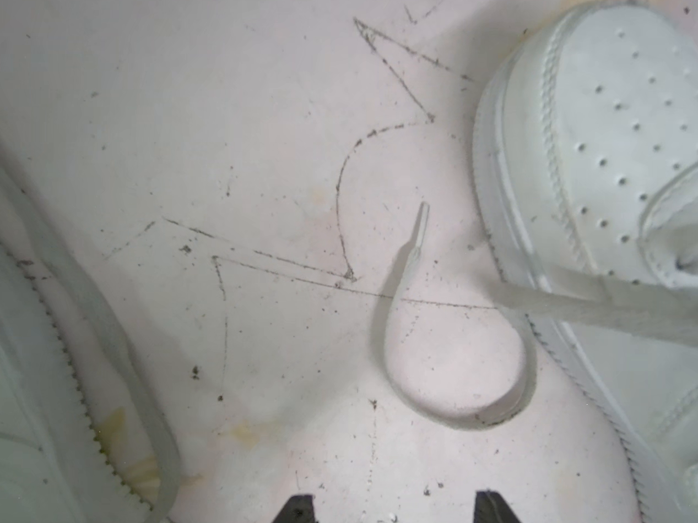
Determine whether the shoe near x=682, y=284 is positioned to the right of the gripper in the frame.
yes

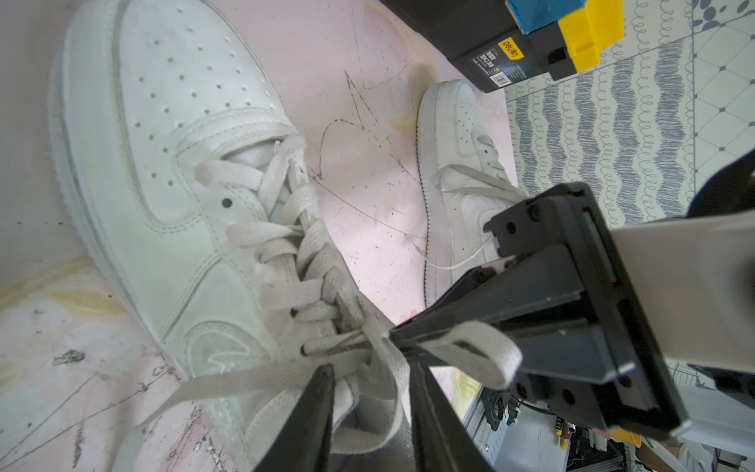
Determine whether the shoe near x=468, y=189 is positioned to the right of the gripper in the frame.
yes

